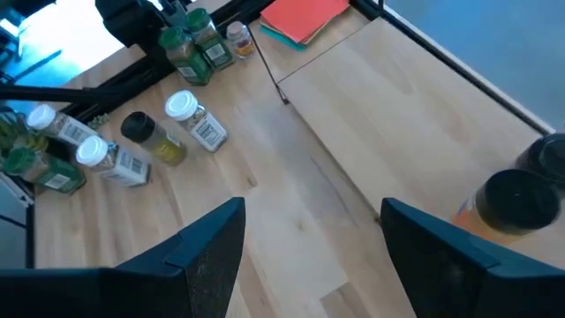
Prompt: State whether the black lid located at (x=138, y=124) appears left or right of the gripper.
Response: Left.

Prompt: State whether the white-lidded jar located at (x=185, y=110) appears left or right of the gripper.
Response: Left.

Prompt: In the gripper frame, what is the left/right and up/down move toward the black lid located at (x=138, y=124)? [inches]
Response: 8.8 inches left; 1.5 inches down.

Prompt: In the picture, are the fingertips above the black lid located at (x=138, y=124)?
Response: No.

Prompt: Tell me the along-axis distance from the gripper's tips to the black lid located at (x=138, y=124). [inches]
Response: About 11.7 inches.

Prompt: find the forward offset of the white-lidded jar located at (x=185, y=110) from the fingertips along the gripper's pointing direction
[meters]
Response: About 0.297 meters.

